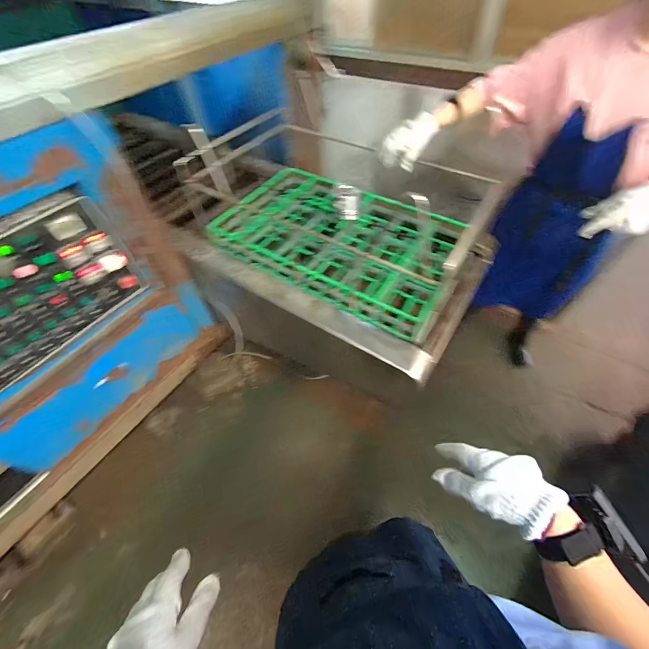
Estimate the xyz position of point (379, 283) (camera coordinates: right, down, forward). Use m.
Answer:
(0.177, -0.131, 0.970)

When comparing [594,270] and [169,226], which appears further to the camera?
[594,270]

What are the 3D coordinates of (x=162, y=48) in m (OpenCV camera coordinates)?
(-0.565, -0.964, 1.049)

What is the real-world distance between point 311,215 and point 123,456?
1.286 metres

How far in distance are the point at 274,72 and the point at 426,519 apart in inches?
75.69

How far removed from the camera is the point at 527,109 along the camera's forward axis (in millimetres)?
877

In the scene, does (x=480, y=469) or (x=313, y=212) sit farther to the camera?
(x=313, y=212)

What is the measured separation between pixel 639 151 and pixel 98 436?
1.913 metres

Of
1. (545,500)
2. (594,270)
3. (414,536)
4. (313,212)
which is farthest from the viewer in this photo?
(594,270)

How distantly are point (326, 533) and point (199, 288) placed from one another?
1127mm

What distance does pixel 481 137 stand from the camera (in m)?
1.059

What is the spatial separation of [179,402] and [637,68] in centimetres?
177.5

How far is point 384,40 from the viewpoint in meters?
1.275

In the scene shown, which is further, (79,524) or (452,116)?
(79,524)

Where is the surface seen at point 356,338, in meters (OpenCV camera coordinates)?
(0.090, 0.038, 0.834)

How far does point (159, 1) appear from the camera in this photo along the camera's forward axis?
1.347m

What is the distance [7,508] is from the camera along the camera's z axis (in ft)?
3.467

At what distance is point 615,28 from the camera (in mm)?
656

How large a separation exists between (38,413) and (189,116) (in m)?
1.444

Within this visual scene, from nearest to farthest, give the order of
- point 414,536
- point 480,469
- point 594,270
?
1. point 480,469
2. point 414,536
3. point 594,270

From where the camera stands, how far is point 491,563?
1.042m

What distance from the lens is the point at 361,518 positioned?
1272 mm

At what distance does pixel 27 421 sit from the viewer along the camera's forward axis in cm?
93.1
